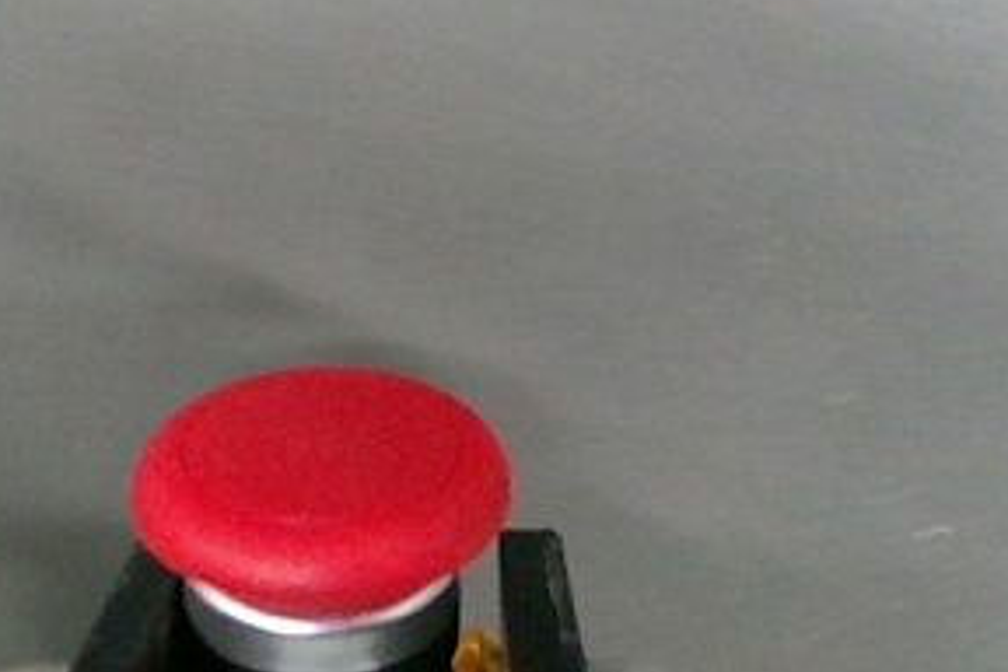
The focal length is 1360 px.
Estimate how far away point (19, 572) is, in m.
0.19
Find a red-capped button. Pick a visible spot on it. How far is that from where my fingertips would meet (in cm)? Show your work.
Where the fingertips would meet: pixel (352, 667), depth ≈ 16.4 cm
Red-capped button: pixel (313, 491), depth ≈ 12.8 cm
Ahead = object depth − fingertip depth = 12.8 − 16.4 = -3.6 cm
Right of the fingertips ≈ -0.1 cm
Down from the fingertips ≈ -3.0 cm
Distance = √(ahead² + right² + down²) = √((-3.6)² + (-0.1)² + (-3.0)²) = 4.7 cm
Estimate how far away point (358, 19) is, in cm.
16.5
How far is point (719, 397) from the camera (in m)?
0.18
